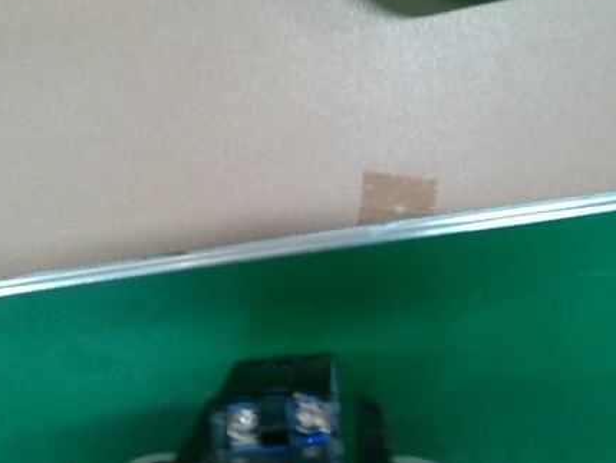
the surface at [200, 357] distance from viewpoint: 163mm
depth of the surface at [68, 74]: 228mm
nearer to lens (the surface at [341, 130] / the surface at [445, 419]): the surface at [445, 419]
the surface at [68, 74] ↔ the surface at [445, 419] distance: 193mm
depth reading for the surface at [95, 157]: 232mm
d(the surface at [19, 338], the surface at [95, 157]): 88mm
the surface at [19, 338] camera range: 169mm
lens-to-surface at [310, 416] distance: 125mm
